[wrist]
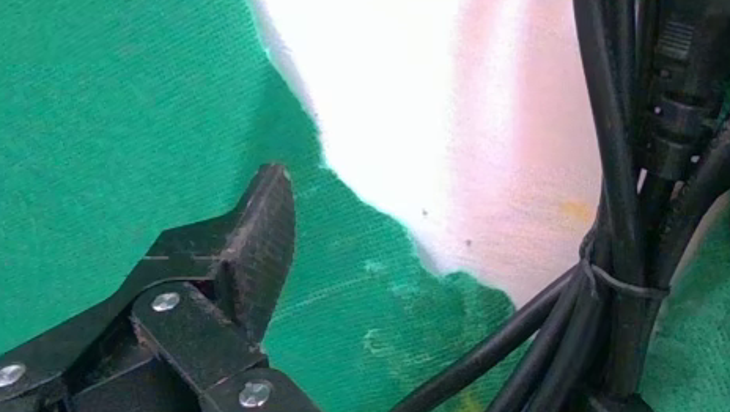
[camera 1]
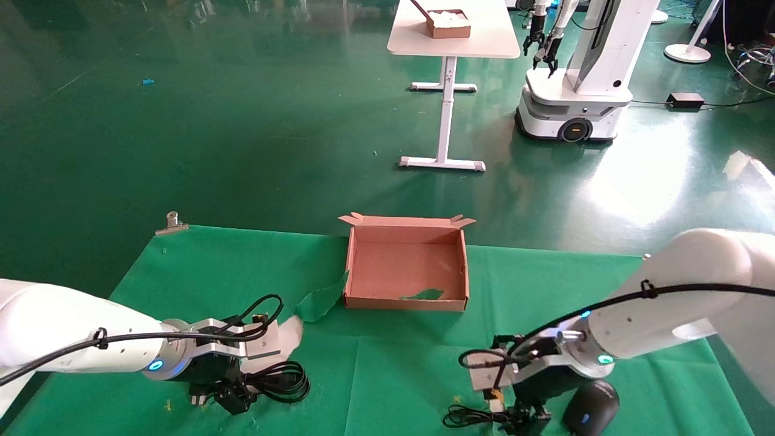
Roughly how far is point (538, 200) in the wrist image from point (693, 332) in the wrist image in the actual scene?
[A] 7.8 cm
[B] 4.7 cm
[B] 4.7 cm
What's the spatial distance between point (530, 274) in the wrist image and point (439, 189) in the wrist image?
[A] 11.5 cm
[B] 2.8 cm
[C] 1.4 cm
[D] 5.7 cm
[B] 2.8 cm
